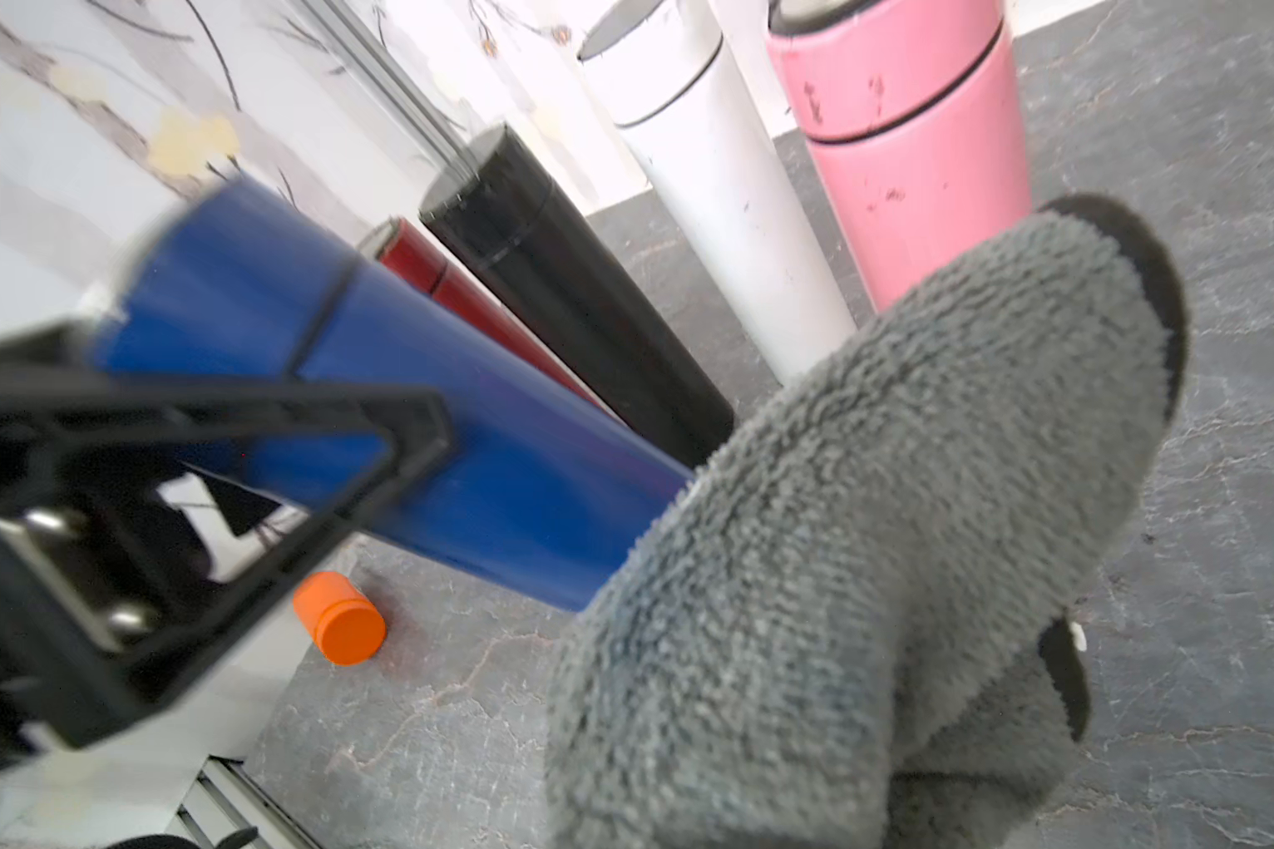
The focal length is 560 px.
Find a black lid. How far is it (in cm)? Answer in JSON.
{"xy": [479, 213], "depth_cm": 26.7}
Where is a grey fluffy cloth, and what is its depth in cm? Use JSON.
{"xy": [778, 683], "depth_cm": 5.3}
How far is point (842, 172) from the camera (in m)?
0.182
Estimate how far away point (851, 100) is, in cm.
15.9
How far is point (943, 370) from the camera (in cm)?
6.4
